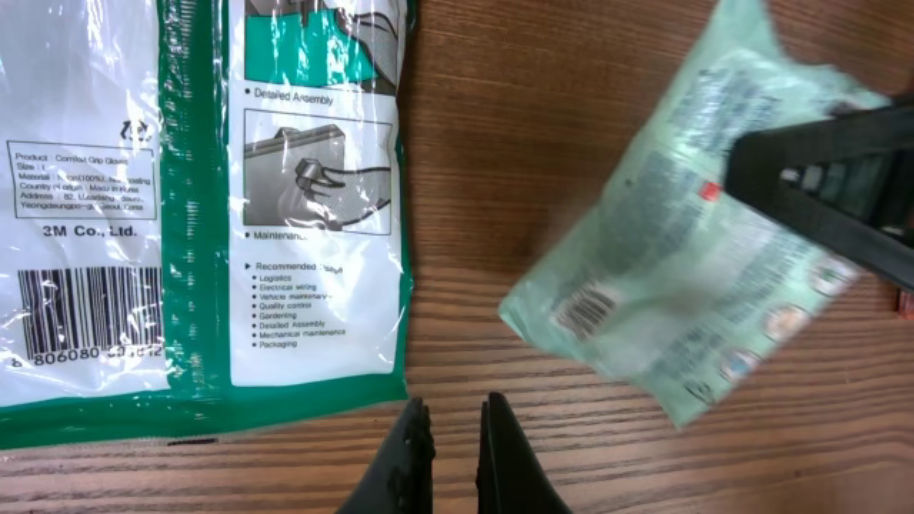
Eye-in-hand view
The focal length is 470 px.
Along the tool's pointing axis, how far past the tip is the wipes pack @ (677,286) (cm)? 6.4 centimeters in the pointing direction.
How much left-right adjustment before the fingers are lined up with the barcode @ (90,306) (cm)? From here, 11.5 centimeters to the left.
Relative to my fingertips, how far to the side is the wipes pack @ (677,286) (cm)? Estimate: 7.4 centimeters to the right.
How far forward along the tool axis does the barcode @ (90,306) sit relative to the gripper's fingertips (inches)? The barcode @ (90,306): 2.0 inches.
